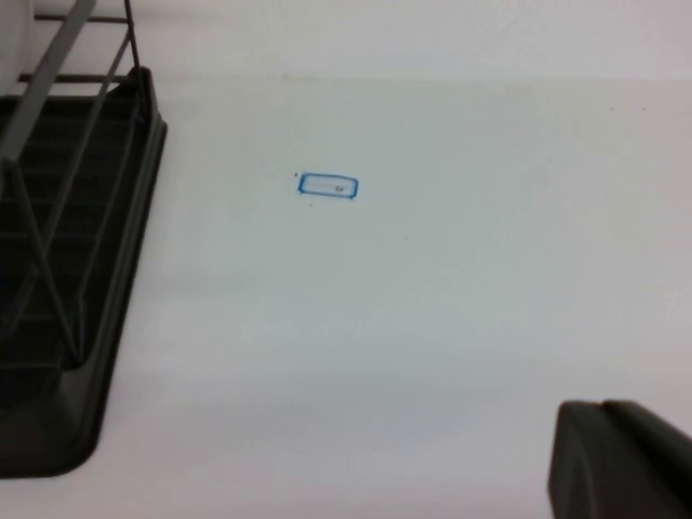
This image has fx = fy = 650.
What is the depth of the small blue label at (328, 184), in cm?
42.2
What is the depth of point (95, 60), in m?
0.51
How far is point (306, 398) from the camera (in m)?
0.30
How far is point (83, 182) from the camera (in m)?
0.37
